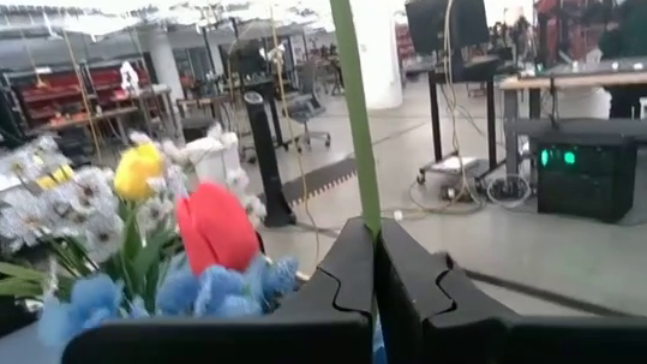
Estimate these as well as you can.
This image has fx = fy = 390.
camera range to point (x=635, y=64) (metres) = 2.23
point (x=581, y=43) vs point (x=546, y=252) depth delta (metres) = 0.68
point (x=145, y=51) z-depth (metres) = 4.66
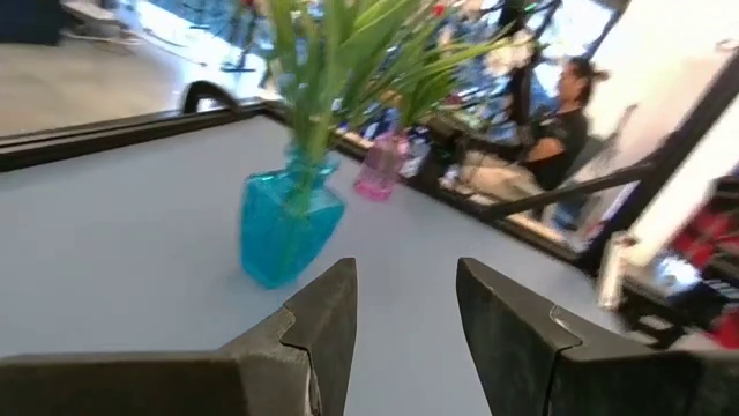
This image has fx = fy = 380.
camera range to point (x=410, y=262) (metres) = 0.49
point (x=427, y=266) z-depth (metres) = 0.50
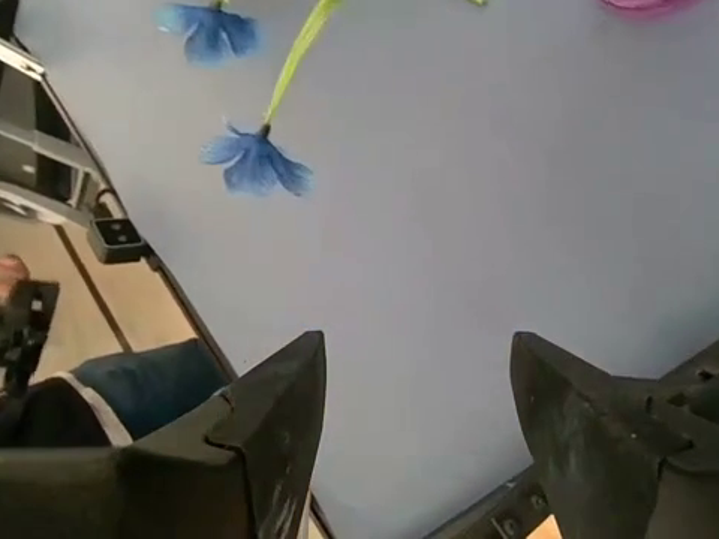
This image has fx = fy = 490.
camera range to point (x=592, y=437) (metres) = 0.07
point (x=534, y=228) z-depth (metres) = 0.29
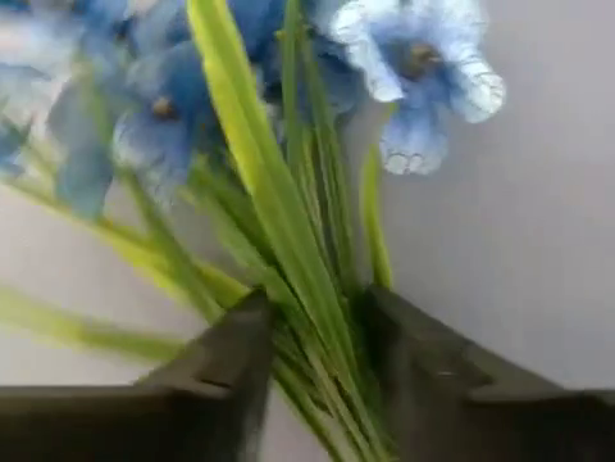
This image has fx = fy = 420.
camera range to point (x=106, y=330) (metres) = 0.12
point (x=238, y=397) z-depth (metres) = 0.06
